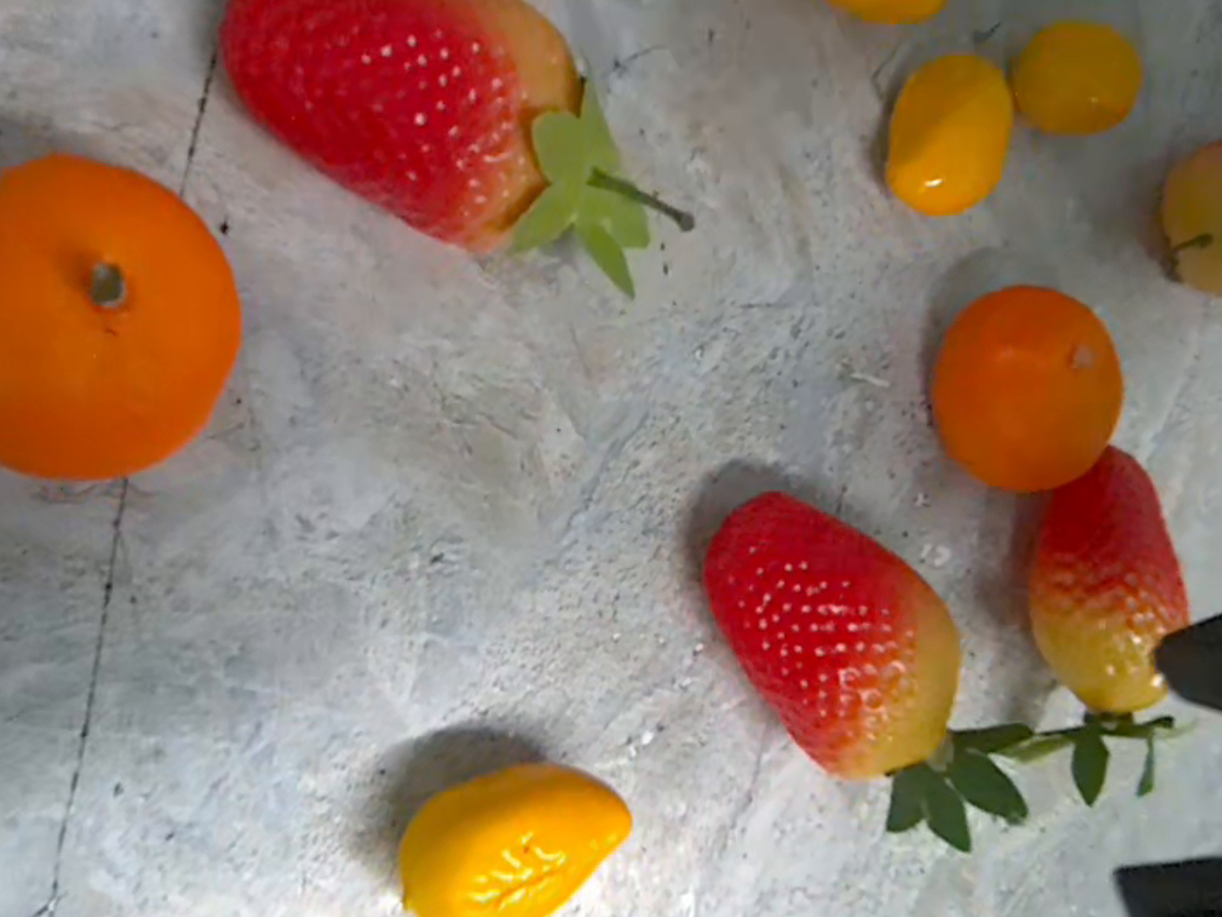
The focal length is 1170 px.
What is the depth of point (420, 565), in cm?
20.4
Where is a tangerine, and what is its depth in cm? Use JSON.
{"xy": [72, 297], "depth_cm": 15.2}
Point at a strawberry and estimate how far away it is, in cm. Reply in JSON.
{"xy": [396, 66], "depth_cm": 17.9}
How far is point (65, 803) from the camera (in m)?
0.174
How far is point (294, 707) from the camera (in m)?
0.191
